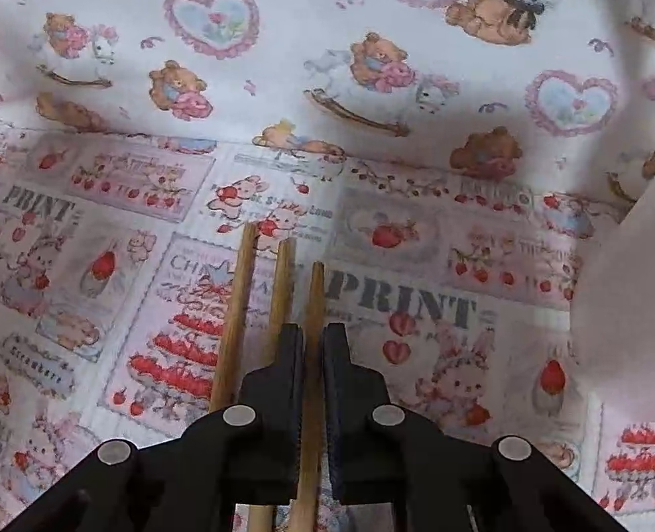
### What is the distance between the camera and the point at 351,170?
~168mm

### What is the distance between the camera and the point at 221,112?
~160mm

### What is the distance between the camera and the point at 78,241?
~152mm

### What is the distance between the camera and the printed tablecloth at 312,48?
~124mm

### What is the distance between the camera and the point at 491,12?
~97mm

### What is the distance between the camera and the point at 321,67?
~132mm

